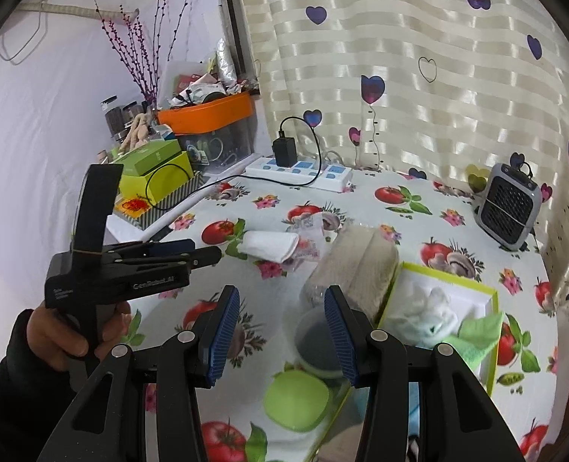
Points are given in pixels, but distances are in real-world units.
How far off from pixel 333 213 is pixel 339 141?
0.785 feet

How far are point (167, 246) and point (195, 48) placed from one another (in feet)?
2.476

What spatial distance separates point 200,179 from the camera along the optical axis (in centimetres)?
59.4

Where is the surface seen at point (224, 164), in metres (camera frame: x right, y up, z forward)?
(-0.178, 0.200, 0.661)

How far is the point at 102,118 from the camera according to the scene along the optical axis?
28.23 inches

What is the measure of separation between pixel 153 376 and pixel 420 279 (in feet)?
0.989

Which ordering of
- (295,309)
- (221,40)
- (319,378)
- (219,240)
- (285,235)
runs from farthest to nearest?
(221,40)
(219,240)
(285,235)
(295,309)
(319,378)

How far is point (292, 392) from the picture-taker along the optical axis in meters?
0.149

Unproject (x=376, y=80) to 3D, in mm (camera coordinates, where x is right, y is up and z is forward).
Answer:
(190, 307, 373)

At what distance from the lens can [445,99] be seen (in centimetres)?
32.3

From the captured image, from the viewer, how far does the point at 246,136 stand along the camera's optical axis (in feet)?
2.280

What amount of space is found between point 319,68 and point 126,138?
0.774 m

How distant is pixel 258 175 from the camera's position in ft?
1.852

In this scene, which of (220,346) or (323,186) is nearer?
(220,346)

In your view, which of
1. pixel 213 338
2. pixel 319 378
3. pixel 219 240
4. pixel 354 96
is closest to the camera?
pixel 213 338

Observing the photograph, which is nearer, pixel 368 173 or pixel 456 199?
pixel 456 199

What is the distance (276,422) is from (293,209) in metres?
0.364

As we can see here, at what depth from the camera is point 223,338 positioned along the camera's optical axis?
3.33 inches

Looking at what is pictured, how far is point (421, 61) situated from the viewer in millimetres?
288

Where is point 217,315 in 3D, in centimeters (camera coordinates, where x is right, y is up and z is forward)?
(-2.8, -3.5, 8.9)

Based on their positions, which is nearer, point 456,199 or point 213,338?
point 213,338

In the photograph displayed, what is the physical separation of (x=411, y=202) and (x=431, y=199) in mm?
56

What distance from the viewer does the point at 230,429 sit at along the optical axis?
0.547 ft
